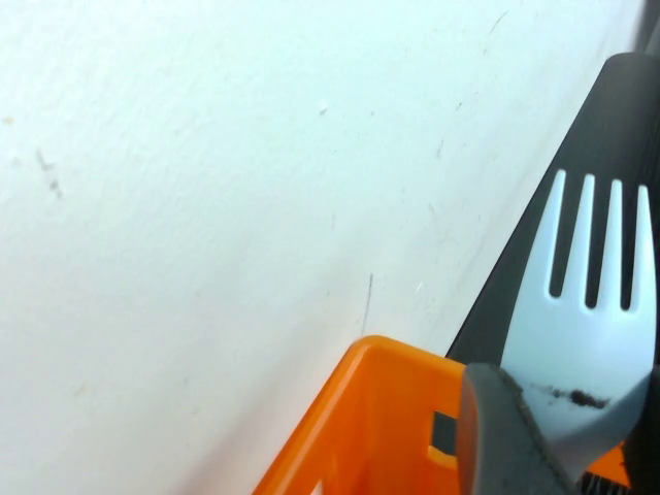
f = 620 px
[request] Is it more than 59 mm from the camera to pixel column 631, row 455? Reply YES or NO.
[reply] YES
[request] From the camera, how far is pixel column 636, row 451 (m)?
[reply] 0.110 m
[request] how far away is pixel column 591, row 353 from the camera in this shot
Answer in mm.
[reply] 108 mm
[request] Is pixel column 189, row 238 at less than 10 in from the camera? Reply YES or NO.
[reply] YES
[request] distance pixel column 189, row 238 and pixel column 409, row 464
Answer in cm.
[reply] 18.1 cm
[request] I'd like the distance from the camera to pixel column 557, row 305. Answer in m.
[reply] 0.112 m
